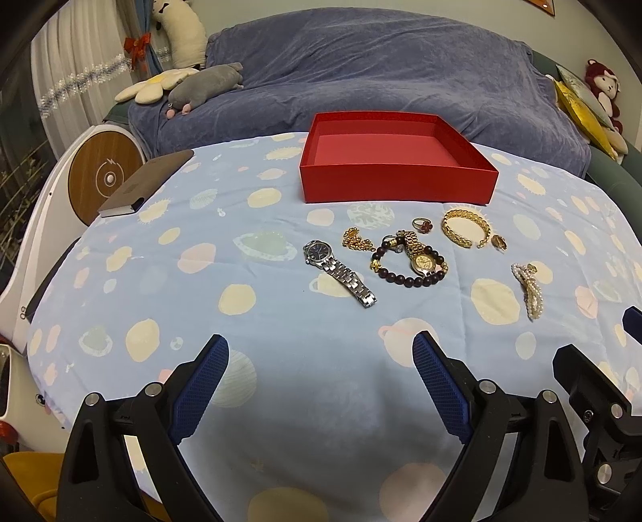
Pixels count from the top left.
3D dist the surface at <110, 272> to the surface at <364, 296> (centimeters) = 32.6
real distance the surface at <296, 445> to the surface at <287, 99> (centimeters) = 100.0
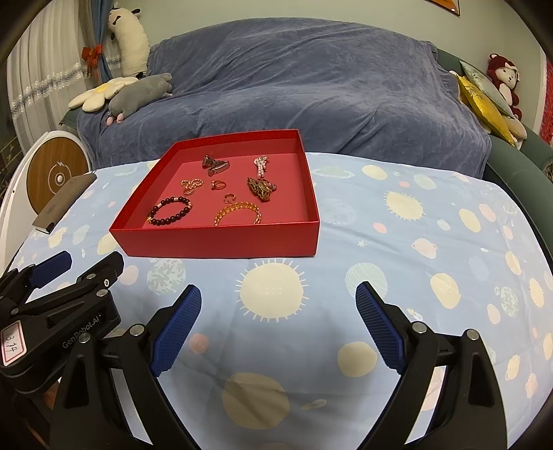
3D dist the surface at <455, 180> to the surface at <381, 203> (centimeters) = 23.8
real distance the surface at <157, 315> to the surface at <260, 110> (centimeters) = 79.8
